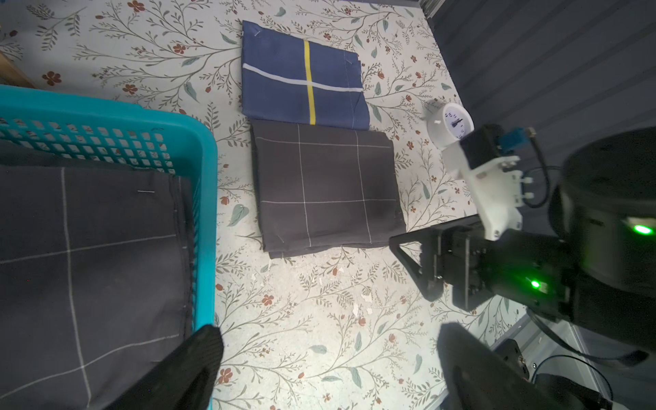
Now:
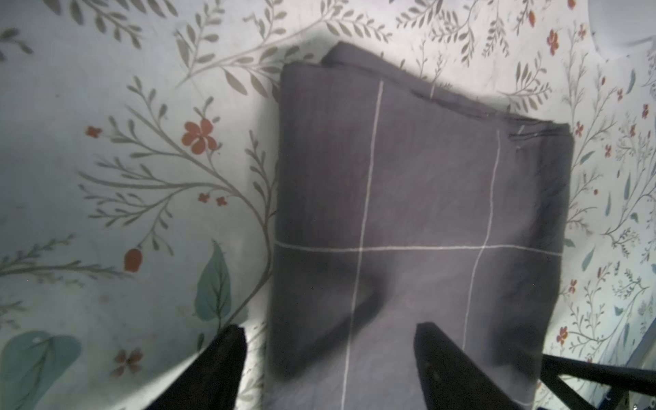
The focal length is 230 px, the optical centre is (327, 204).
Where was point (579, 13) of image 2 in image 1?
[423, 136]
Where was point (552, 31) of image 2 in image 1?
[409, 141]
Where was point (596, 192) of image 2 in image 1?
[453, 209]
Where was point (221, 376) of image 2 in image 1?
on the gripper
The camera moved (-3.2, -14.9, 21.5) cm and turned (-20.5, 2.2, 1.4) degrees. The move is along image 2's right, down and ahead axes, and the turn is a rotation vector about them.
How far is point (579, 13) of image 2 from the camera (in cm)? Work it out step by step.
In image 1: (423, 136)
Lens distortion: small, but non-square pixels can throw off triangulation
Depth ≈ 18.8 cm
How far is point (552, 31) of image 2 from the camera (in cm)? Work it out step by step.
In image 1: (409, 141)
Lens distortion: small, but non-square pixels can throw off triangulation
Depth ≈ 17.6 cm
